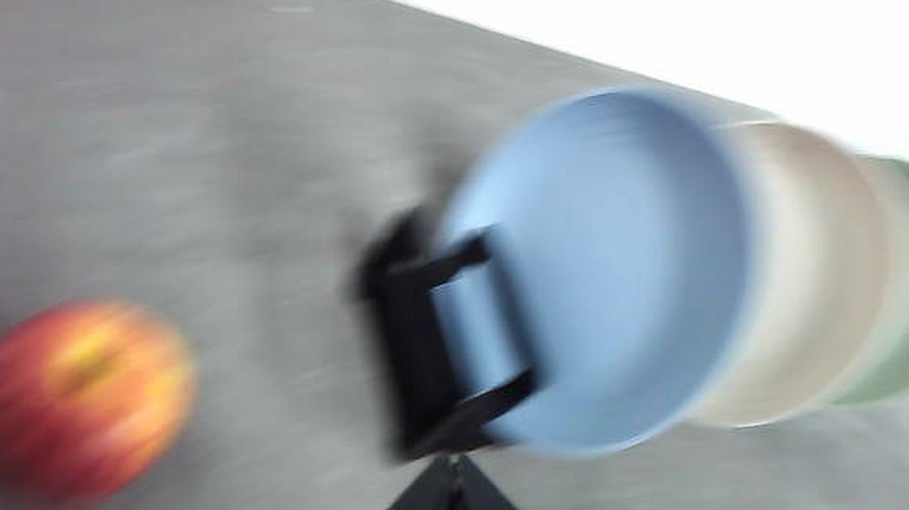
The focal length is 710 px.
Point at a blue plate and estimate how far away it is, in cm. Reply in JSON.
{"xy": [613, 208], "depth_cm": 43.0}
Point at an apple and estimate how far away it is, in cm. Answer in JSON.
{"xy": [84, 389], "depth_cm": 27.2}
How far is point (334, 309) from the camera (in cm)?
43.4
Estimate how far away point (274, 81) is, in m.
0.514
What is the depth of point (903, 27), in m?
0.781
